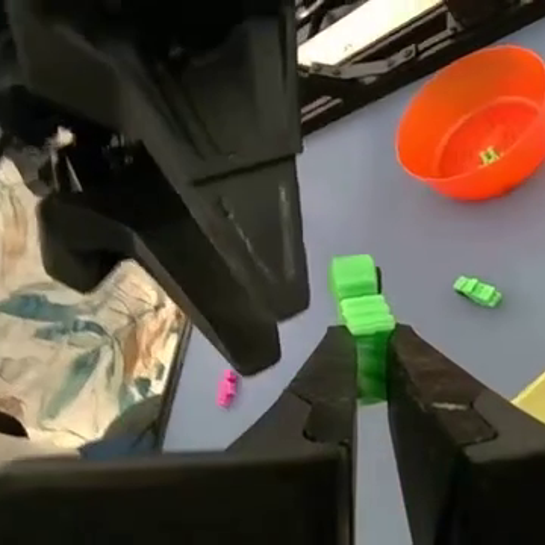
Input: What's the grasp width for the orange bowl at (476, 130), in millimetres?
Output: Probably around 114 millimetres.
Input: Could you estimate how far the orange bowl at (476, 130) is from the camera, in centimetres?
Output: It's roughly 40.0 centimetres from the lens.
